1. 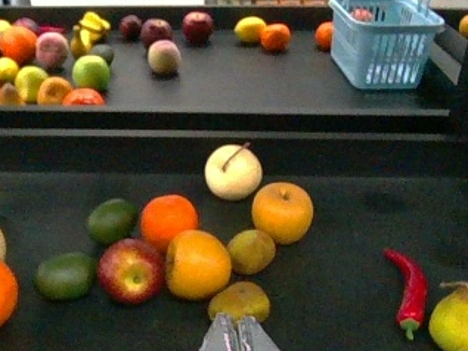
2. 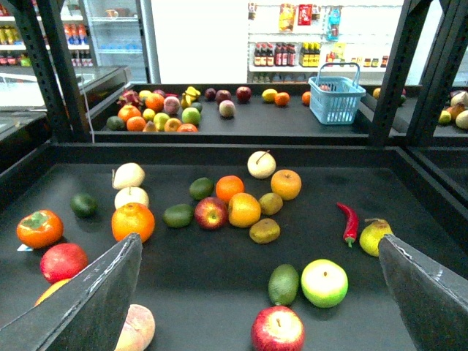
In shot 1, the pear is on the right.
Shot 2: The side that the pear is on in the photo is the left.
